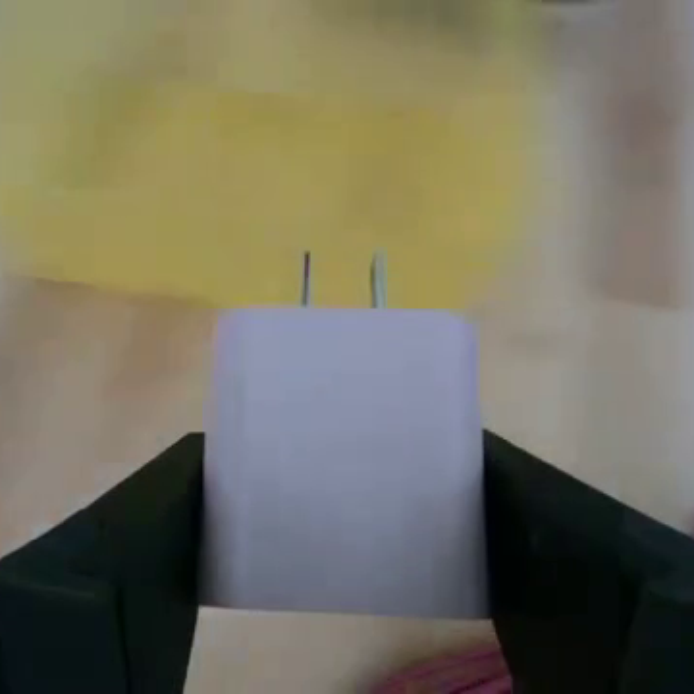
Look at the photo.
How far is the pale pink block from where the picture was taken?
Options: 157 millimeters | 89 millimeters | 279 millimeters | 496 millimeters
Answer:
89 millimeters
Width across the pale pink block, please.
Options: 40 millimeters | 22 millimeters
Answer:
40 millimeters
